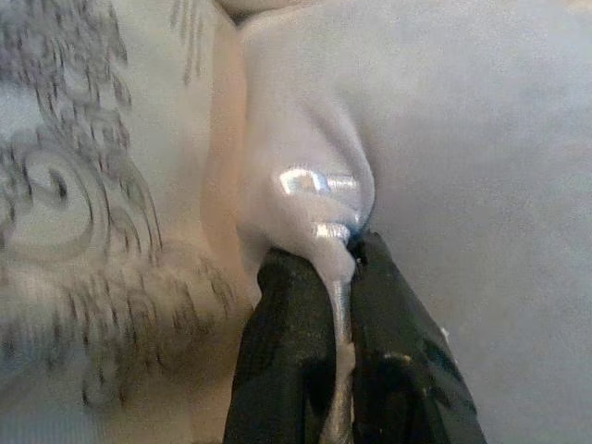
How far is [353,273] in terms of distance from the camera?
0.073 m

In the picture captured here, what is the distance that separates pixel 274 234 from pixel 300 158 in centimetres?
2.3

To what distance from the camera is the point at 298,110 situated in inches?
4.08

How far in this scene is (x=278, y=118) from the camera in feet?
0.339

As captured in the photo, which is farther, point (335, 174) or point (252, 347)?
point (335, 174)

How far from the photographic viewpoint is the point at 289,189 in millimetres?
86

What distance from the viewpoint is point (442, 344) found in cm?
6.6

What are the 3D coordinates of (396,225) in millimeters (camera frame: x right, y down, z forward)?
(26, 0, 102)

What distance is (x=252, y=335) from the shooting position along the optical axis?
65mm

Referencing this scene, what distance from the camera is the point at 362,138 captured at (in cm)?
10.2

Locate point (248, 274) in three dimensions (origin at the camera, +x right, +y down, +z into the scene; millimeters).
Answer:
(-12, 12, 90)

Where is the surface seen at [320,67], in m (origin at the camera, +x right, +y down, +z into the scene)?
(0.006, -0.046, 0.112)

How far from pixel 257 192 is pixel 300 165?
0.044ft

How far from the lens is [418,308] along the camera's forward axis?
7.0 cm

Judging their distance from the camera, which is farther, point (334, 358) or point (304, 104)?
point (304, 104)

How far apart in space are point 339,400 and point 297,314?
0.057 ft

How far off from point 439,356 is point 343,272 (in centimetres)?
2.2

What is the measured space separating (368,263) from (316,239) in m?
0.011

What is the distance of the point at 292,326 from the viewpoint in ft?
0.207

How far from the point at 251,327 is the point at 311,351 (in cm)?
1.2
